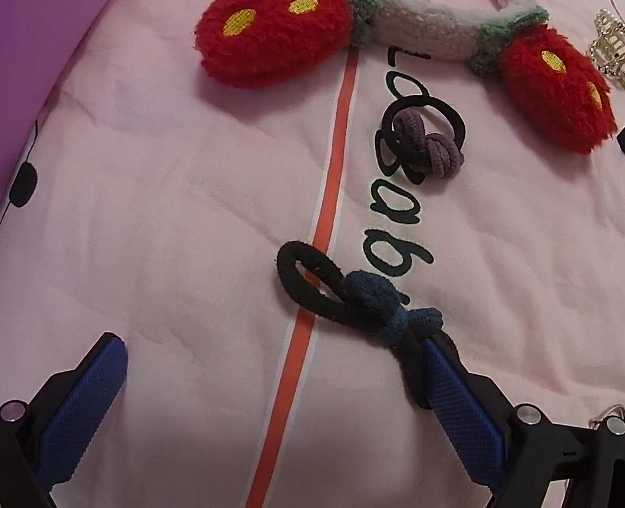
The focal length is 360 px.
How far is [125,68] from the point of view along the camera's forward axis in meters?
0.137

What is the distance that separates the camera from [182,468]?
0.102m

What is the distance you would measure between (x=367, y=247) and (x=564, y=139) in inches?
4.31

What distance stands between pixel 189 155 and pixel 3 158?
0.085 metres

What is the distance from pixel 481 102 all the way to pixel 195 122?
0.425ft

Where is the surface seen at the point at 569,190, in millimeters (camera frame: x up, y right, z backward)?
(28, 124, -139)

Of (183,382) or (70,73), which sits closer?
(183,382)

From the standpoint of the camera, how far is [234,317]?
11.5 centimetres

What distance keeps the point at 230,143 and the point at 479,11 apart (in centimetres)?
13.0

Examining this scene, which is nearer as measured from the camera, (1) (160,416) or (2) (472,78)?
(1) (160,416)

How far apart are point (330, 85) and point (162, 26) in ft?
0.306

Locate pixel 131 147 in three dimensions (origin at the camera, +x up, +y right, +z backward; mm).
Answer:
(43, -72, -128)

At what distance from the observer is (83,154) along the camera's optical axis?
124mm

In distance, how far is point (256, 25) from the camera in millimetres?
112

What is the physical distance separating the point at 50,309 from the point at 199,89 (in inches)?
4.30

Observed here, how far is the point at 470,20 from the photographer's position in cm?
12.5

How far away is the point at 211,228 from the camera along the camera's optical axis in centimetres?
12.3

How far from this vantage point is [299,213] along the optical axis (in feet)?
0.419

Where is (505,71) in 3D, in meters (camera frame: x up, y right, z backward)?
(0.081, 0.092, -0.134)

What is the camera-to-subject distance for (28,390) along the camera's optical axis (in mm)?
101
